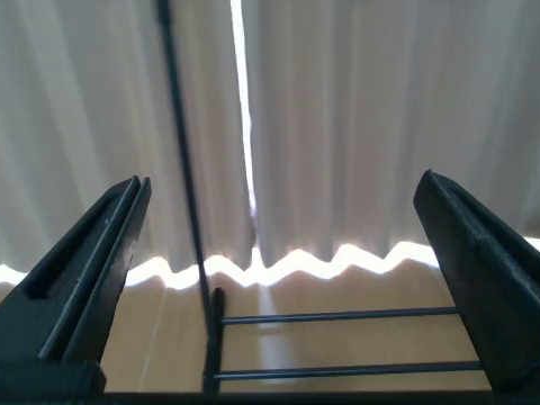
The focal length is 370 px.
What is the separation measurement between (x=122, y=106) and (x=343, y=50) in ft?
1.793

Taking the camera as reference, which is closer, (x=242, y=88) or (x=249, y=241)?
(x=242, y=88)

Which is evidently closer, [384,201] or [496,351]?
[496,351]

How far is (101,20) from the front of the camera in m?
0.798

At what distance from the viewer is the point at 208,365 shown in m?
0.820

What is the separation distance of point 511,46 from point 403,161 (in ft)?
1.120

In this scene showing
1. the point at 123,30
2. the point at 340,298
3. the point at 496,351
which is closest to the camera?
the point at 496,351

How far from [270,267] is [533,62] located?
0.844 metres

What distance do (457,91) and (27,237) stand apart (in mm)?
1261

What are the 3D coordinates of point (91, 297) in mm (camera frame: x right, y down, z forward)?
(-67, 35, 134)

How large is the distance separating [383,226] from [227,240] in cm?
45.7

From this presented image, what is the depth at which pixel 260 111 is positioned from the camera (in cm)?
90.5

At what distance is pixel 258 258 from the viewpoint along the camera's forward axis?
44.19 inches

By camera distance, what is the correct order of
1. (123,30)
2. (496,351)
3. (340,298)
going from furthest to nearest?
1. (340,298)
2. (123,30)
3. (496,351)

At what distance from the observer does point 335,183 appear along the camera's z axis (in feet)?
3.284

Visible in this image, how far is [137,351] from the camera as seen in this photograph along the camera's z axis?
87.3 cm

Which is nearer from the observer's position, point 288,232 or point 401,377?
point 401,377

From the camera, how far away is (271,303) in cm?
101.1

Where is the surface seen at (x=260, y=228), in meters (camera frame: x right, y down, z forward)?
(-0.029, 0.076, 1.076)

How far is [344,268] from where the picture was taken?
1.124 metres

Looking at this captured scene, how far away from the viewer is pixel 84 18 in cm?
79.2

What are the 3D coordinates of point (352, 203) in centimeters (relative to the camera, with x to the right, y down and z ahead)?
(23.3, 0.0, 105.7)

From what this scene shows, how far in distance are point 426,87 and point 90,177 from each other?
0.901m
